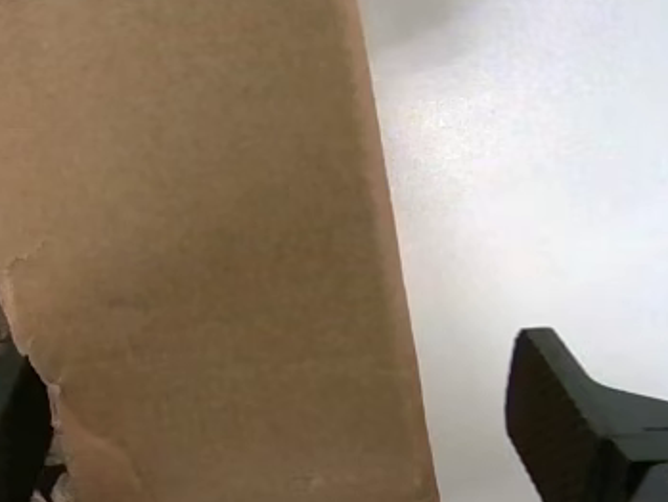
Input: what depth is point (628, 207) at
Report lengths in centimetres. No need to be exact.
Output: 39 cm
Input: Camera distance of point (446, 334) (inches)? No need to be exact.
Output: 16 in
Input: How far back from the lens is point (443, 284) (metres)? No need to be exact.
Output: 0.40 m
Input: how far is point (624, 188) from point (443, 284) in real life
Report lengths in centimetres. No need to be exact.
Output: 9 cm
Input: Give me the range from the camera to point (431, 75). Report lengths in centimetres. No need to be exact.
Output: 35 cm
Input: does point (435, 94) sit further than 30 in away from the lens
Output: No
